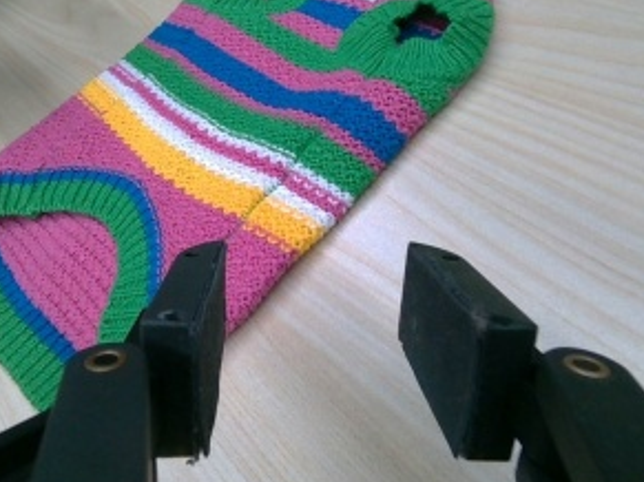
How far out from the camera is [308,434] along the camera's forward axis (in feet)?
0.492

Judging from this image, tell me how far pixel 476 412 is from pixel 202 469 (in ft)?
0.351

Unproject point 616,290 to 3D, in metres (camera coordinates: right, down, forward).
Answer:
(0.089, 0.015, 0.157)

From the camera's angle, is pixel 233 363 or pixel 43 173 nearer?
pixel 233 363

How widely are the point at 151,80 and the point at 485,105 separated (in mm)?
156

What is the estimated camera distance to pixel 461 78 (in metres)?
0.198

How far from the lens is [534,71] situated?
0.204 metres

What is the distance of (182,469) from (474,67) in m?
0.185

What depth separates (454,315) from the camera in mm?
81

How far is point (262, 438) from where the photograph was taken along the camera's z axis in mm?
152

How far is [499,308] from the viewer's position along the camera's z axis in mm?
76

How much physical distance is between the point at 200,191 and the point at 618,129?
0.157 metres

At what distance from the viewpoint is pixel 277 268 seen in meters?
0.170

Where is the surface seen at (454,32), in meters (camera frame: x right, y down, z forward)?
(0.052, -0.084, 0.199)

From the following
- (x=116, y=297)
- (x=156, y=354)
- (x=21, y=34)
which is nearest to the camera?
(x=156, y=354)

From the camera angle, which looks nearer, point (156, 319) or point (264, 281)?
point (156, 319)

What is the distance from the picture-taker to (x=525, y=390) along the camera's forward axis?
7.5 cm

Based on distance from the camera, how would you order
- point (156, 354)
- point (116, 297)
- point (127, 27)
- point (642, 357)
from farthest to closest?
point (127, 27), point (116, 297), point (642, 357), point (156, 354)

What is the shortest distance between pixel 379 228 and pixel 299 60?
0.311 feet

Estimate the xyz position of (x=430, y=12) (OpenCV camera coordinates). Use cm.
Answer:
(4.6, -9.8, 21.3)

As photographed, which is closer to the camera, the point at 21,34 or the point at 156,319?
the point at 156,319

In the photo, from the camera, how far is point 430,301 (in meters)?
0.091

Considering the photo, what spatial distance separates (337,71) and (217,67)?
61 mm
